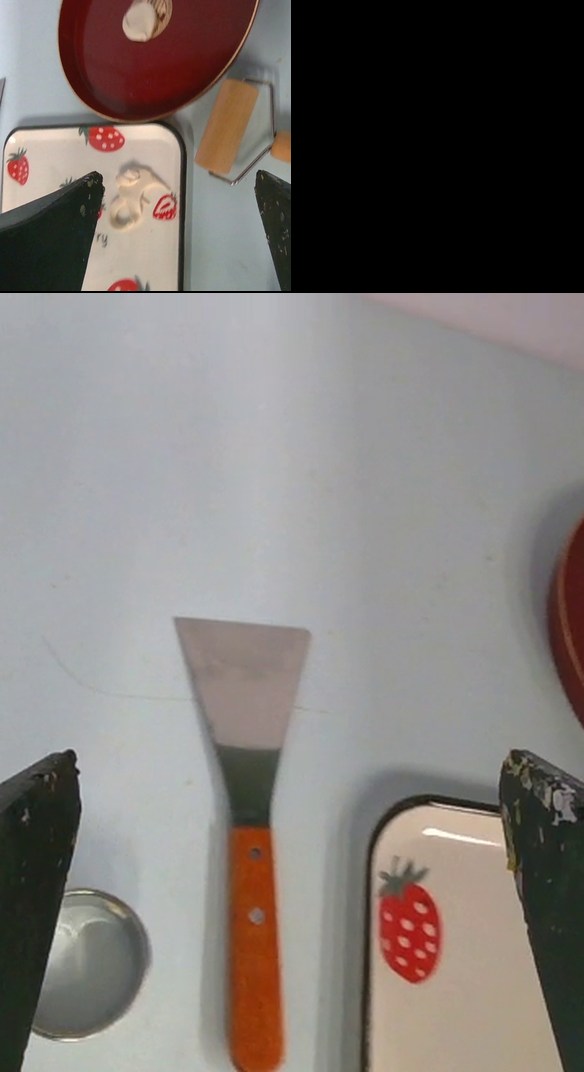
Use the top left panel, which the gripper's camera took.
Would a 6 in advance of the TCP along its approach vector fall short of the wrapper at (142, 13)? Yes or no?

yes

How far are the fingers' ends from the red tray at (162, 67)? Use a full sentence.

The distance separating the red tray at (162, 67) from the fingertips is 22.2 cm.

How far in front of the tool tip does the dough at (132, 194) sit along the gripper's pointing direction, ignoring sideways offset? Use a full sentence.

Moving straight along its axis, the tool tip reaches the level of the dough at (132, 194) after 8.2 cm.

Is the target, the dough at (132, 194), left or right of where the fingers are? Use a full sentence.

To center on the dough at (132, 194), the arm must translate left.

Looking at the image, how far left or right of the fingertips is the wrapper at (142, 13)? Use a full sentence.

The side offset from the fingertips to the wrapper at (142, 13) works out to 5.0 cm to the left.

